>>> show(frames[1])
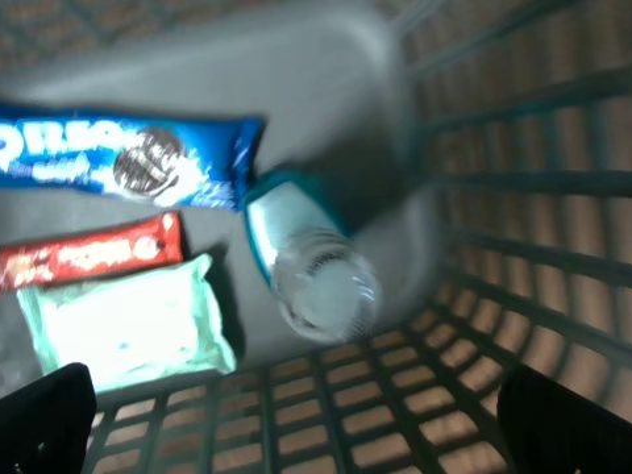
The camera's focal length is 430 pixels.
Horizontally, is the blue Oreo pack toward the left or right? left
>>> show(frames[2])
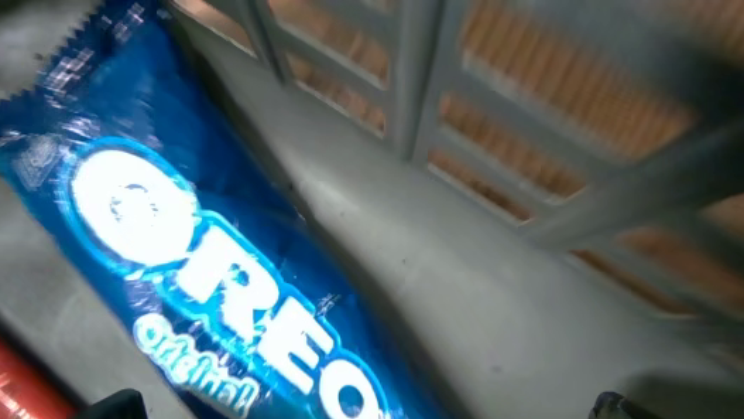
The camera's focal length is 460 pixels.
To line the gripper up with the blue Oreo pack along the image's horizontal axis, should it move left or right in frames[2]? left
